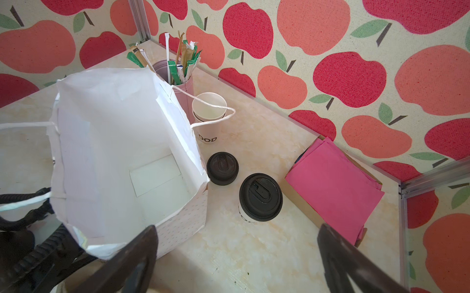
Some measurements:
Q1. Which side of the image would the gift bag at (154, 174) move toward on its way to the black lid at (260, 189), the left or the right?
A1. right

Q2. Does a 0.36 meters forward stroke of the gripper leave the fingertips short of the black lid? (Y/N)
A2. N.

